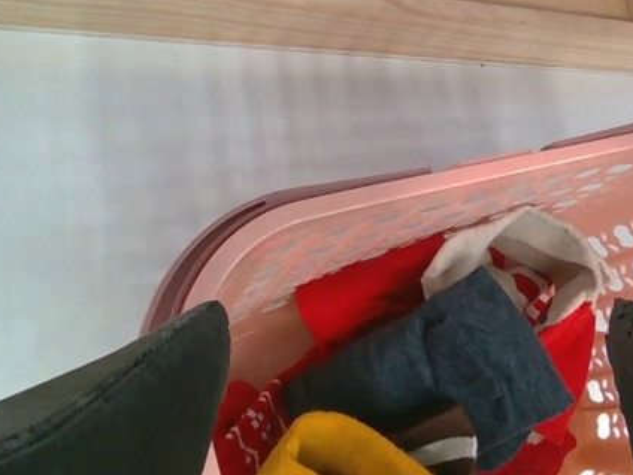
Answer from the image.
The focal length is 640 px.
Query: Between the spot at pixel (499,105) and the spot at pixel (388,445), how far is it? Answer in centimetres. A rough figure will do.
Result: Looks like 29 centimetres.
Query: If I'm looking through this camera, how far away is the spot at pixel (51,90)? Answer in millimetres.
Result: The depth is 378 millimetres.
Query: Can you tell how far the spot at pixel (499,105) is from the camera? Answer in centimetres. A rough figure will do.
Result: Around 47 centimetres.
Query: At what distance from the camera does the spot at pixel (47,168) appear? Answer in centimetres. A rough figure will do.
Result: About 37 centimetres from the camera.
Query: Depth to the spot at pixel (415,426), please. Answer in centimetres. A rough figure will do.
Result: Around 29 centimetres.
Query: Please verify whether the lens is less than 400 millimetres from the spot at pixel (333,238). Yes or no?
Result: Yes.
